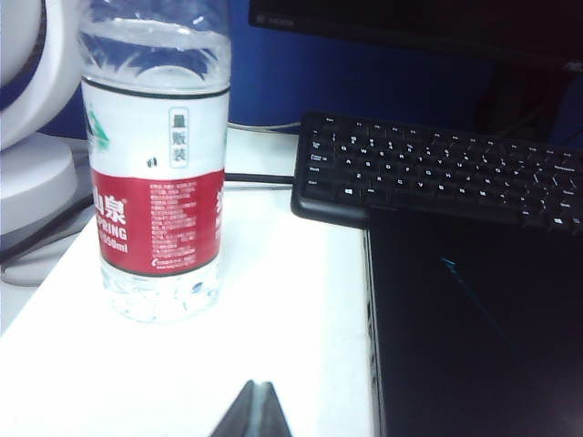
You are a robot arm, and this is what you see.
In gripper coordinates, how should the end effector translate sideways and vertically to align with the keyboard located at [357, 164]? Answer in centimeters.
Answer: 6 cm right and 6 cm down
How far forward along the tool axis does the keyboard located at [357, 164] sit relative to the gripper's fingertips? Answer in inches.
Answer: 12 in
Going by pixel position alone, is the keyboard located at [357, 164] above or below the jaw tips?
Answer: above
